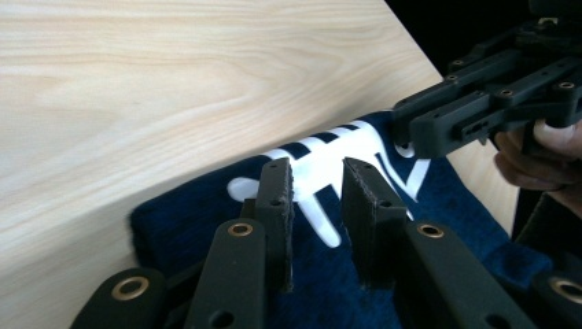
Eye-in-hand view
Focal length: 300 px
If I'm looking through this camera, how far away is the point at column 455, row 300? Reply in plain English.
The picture puts the point at column 455, row 300 at a depth of 4.7 cm.

What distance separates the point at column 520, row 139 from the camera? Reply in plain English.
From the viewpoint of this photo, the point at column 520, row 139 is 18.3 cm away.

which of the point at column 19, row 307 and the navy cloth at column 330, row 206 does the camera see from farther away
Reply in plain English.
Of the two, the point at column 19, row 307 and the navy cloth at column 330, row 206, the farther is the navy cloth at column 330, row 206.

How far does the point at column 279, row 195 lie from the point of view of this shot? Reply in plain English.
The z-distance from the camera to the point at column 279, row 195 is 8.0 cm.

What's the depth of the point at column 420, row 128 in this frame? Reply in plain English.
The picture puts the point at column 420, row 128 at a depth of 14.0 cm.

Would you say the point at column 494, row 113 sits under 6 cm away from the camera? (yes/no)
No.

I'd like the distance from the camera to the point at column 390, row 52. Reply in plain English.
The distance between the camera and the point at column 390, row 52 comes out to 34.1 cm.

dist the point at column 494, row 113 to the navy cloth at column 330, row 206? Reply in plain English.
The straight-line distance between the point at column 494, row 113 and the navy cloth at column 330, row 206 is 9.1 cm.

